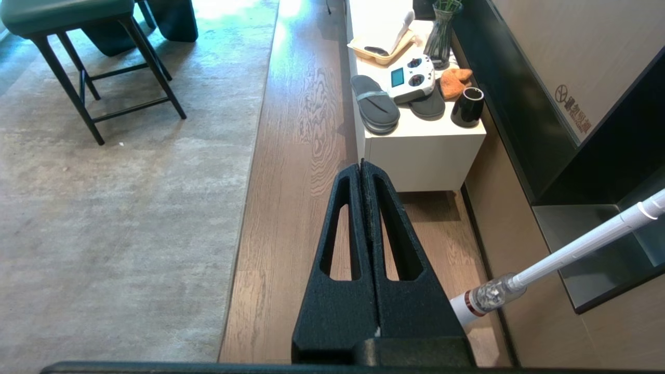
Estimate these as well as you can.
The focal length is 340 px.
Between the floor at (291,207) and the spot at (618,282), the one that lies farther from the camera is the floor at (291,207).
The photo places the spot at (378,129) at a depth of 1041 mm.
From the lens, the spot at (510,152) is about 966 mm away.
